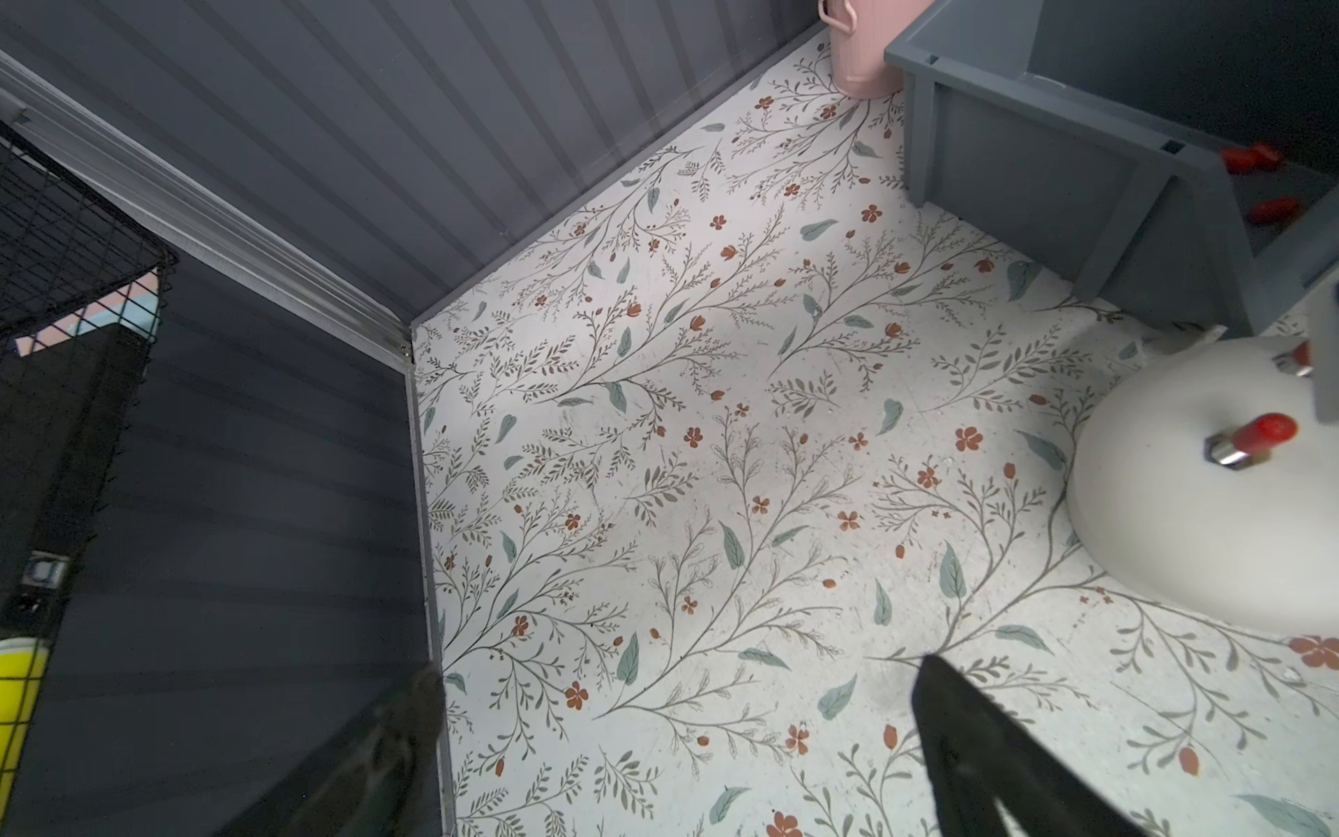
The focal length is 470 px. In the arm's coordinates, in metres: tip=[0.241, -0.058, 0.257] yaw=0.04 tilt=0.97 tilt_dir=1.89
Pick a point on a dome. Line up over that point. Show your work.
Dome: pixel (1195, 523)
Spot straight below the gripper: (814, 666)
Error right in the picture ≈ 0.165 m
Error up in the picture ≈ 0.048 m
Picture right, in the arm's axes = (cos(yaw), sin(yaw)) = (cos(0.04), sin(0.04)) = (0.999, 0.040)
Picture up, in the arm's axes = (-sin(yaw), cos(yaw)) = (-0.040, 0.999)
Move = error right × picture right + error up × picture up = 0.165 × (0.999, 0.040) + 0.048 × (-0.040, 0.999) = (0.163, 0.055) m
Target = tip + move = (0.241, -0.058) + (0.163, 0.055) = (0.404, -0.003) m
Length of the move = √(0.163² + 0.055²) = 0.172 m
Lined up before the move (within 0.02 m)? 0.172 ≥ 0.02, so no
